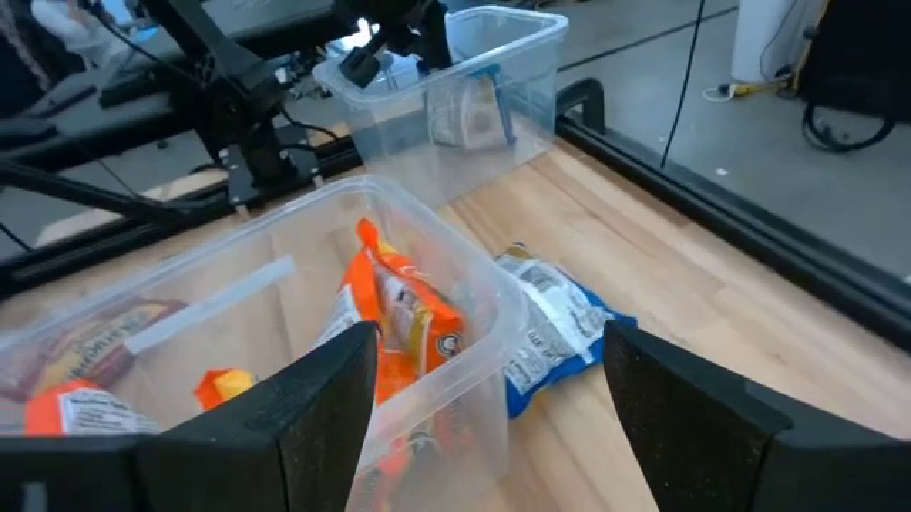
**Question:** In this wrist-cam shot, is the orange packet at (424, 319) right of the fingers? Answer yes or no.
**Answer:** no

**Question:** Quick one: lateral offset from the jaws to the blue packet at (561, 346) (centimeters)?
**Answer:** It comes to 6.9 cm right.

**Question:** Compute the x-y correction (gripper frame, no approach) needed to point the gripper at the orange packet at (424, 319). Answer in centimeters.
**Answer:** Shift 2.5 cm left and 6.2 cm down.

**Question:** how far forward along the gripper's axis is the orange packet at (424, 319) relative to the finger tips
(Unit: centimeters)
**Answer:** 12.6 cm.

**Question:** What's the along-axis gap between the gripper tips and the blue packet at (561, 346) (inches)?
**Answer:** About 7.7 in along the axis.

